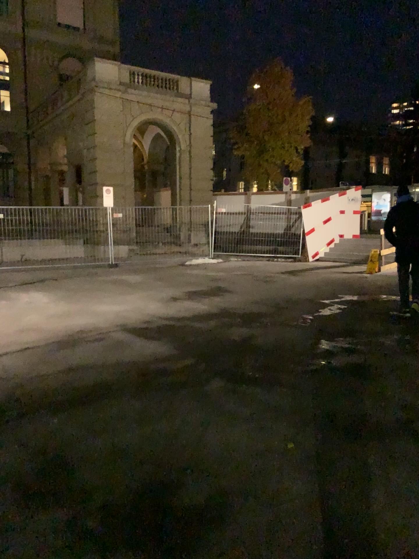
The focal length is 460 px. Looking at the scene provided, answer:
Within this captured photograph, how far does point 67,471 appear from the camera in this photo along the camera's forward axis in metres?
2.64

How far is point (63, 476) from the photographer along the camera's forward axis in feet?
8.51

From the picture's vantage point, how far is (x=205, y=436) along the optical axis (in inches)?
119

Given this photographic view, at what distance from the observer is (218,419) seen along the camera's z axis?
3.28m

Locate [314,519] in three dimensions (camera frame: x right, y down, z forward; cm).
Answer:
(50, 116, 219)

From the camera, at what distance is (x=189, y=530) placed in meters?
2.15

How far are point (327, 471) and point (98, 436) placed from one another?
1.47 metres

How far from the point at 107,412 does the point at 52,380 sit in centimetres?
99

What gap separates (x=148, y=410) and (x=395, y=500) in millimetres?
1800

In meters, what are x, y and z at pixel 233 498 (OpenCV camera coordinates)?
(0.13, 1.14, 2.37)

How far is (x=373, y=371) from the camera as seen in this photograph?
13.6 ft

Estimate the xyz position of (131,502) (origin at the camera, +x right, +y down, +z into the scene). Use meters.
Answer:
(-0.39, 1.16, 2.35)

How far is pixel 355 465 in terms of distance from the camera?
264 cm

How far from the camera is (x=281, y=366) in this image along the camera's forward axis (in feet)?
14.4

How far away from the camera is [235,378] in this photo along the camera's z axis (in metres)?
4.13
